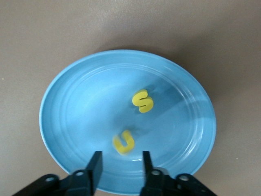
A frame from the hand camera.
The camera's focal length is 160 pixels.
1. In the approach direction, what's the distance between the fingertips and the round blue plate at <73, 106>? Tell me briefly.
Looks like 2.3 cm.
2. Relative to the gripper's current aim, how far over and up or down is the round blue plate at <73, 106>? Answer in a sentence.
Translate 5.7 cm to the left and 5.3 cm up.
